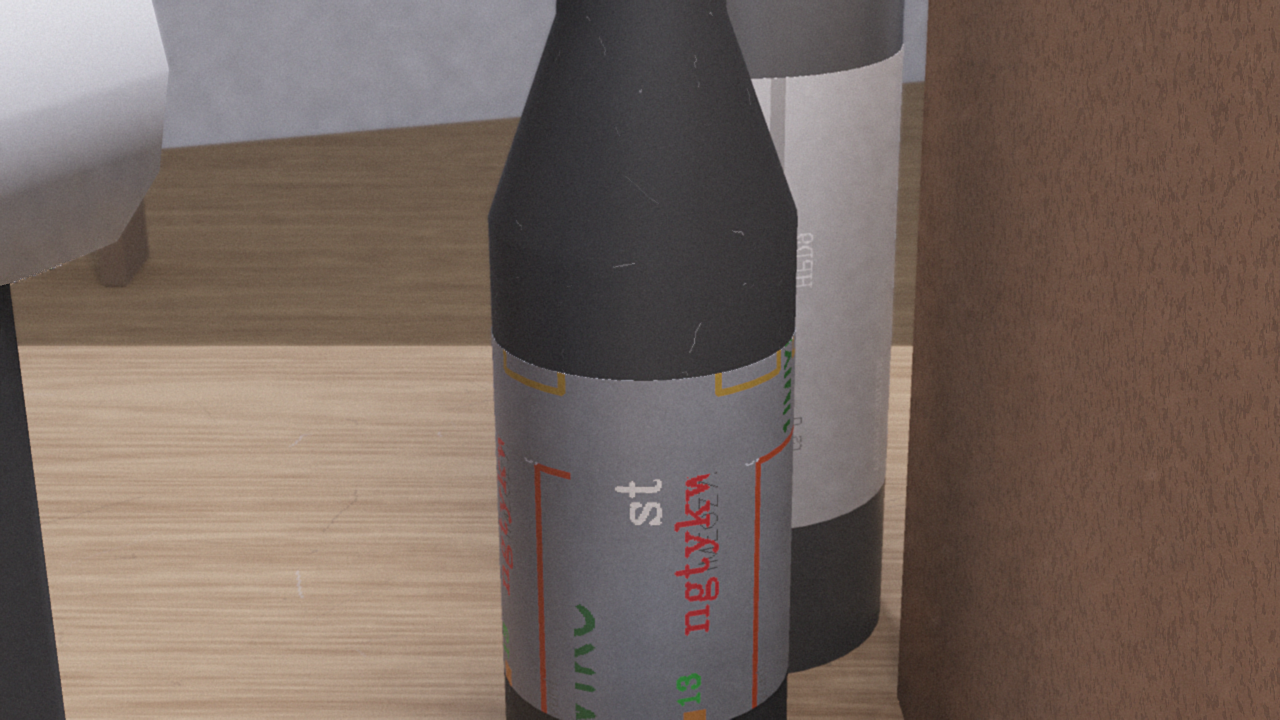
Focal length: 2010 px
Guess how far point x=899, y=473 is from the lens. Reply in plain English. The camera is 607 mm from point x=899, y=473.
From this vantage point, how far off is point x=333, y=81? Reply in plain English. Estimated at 3954 mm.
Camera-to-point x=1105, y=8 range? Reply in plain English. Roughly 289 mm.
Quick check: how far is point x=926, y=603 from point x=609, y=574? Reply in plain English. Looks like 91 mm.
Where along the depth axis is point x=609, y=574, counting from the camera? Reply in plain English. Point x=609, y=574 sits about 386 mm away.
Give the depth of point x=946, y=499 relative to the camera. Reply in plain English. Somewhere near 418 mm.
